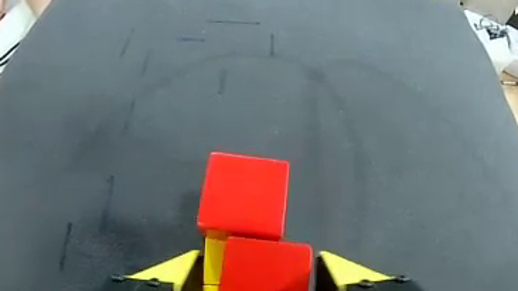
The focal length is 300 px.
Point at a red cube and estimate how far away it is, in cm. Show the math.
Pixel: (246, 187)
Endpoints: (203, 192), (286, 200)
Size in pixels = √((286 - 203)² + (200 - 192)²) = 83 px
True size ≈ 3.1 cm
Depth = focal length · true size / size in pixels = 300 · 3.1 / 83 = 11.2 cm
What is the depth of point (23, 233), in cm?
19.4
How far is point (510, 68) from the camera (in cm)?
144.0
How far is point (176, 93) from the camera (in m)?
0.271
